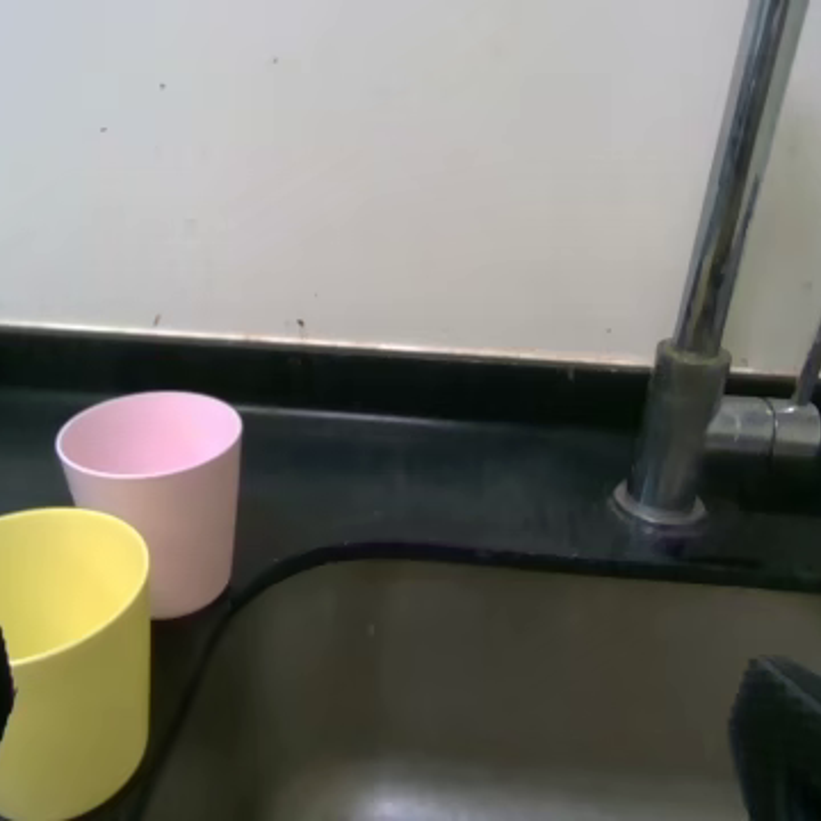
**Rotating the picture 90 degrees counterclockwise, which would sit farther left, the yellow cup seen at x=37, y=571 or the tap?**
The tap.

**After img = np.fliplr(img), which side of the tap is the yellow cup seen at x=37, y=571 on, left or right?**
Right.

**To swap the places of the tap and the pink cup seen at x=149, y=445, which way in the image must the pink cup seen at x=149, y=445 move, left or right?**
Right.

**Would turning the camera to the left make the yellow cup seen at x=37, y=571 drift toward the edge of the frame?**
No.

